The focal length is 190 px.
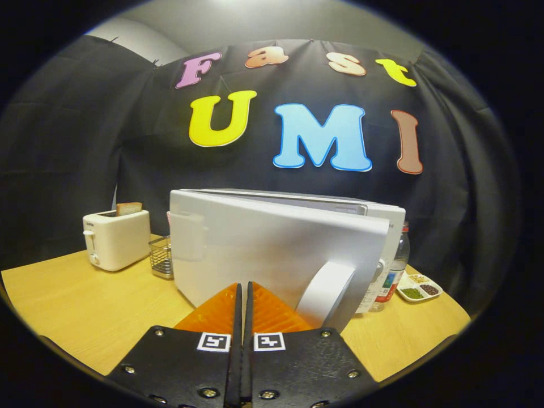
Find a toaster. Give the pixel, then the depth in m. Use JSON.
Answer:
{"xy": [115, 239], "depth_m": 0.328}

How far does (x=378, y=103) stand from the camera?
1.795ft

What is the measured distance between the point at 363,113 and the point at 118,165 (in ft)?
3.875

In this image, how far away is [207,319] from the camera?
0.080 m

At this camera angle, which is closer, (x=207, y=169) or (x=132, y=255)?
(x=132, y=255)

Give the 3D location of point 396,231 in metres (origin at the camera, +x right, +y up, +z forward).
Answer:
(0.196, -0.045, 0.239)

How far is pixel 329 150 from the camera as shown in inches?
22.99

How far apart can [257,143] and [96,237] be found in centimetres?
61.3

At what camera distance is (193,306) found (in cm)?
27.8

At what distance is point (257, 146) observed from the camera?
637mm

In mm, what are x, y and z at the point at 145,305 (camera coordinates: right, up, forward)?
(-236, -223, 241)

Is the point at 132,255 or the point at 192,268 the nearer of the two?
the point at 192,268

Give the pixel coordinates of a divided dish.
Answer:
[419, 287]

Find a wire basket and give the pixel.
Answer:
(161, 256)

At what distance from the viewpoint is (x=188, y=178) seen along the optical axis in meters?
0.687

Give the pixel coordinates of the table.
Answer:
(85, 306)

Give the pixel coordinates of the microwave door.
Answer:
(271, 255)

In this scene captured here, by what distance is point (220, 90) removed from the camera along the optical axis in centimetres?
66.7

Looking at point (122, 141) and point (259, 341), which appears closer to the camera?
point (259, 341)

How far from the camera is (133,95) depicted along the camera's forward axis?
66.8 centimetres

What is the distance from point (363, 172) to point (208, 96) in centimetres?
74.0

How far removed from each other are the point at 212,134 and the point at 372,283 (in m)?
0.743

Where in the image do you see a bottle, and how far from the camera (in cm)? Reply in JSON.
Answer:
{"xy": [395, 266], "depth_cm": 27.1}
